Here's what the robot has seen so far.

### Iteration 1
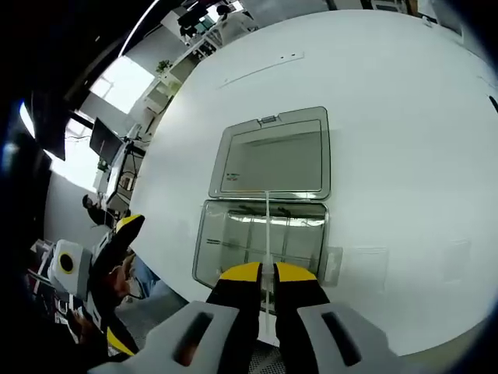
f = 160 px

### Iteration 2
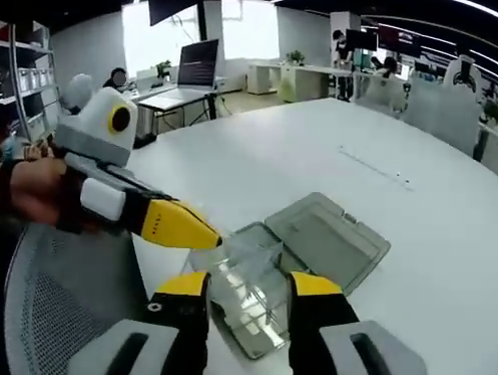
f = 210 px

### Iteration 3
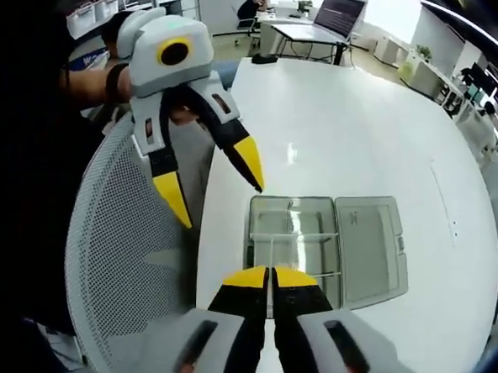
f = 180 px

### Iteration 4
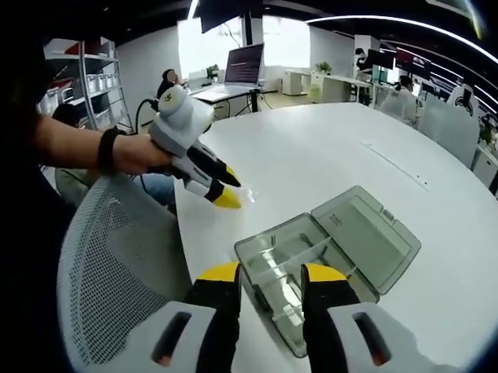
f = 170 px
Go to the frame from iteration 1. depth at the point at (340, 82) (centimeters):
22.7
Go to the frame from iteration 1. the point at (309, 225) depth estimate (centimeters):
18.7
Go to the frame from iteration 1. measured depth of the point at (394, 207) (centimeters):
14.0
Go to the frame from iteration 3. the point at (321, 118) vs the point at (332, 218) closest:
point at (332, 218)
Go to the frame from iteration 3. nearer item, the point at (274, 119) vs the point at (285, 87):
point at (274, 119)
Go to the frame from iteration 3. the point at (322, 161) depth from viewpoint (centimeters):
32.0
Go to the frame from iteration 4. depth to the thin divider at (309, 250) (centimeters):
19.1
